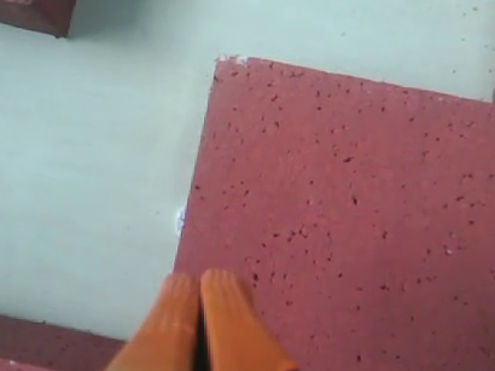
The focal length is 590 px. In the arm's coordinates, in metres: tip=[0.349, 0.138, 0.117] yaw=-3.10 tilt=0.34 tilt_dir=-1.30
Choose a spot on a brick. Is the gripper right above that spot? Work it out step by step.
Brick: at (407, 229)
Spot straight below the gripper: (218, 245)
Error right in the image ≈ 0.063 m
Error up in the image ≈ 0.007 m
Image right, in the arm's axes = (cos(yaw), sin(yaw)) = (cos(-3.10), sin(-3.10)) = (-0.999, -0.042)
Image up, in the arm's axes = (-sin(yaw), cos(yaw)) = (0.042, -0.999)
Move = error right × image right + error up × image up = 0.063 × (-0.999, -0.042) + 0.007 × (0.042, -0.999) = (-0.063, -0.010) m
Target = tip + move = (0.349, 0.138) + (-0.063, -0.010) = (0.286, 0.128) m
Distance to move = √((-0.063)² + (-0.010)²) = 0.064 m
Lined up (within 0.02 m)? 0.064 ≥ 0.02, so no
